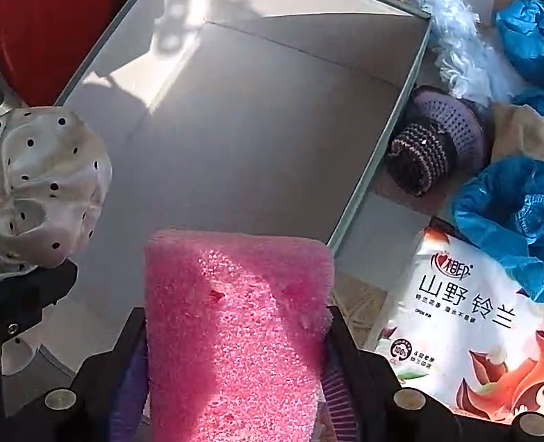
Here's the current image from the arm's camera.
> Need to know the nearer one: point column 55, row 59 or point column 531, row 28.
point column 531, row 28
> Tell me if point column 28, row 348 is beyond 30 cm from the camera. True or false?
false
> Is point column 388, row 231 set back farther from the camera than point column 4, row 42? True or false?
false
> How far away does point column 112, row 80 sit from the point where this was shot in cm?
around 29.4 cm
> Could you estimate how far point column 320, row 332 is from the camera in cm?
around 10.9 cm
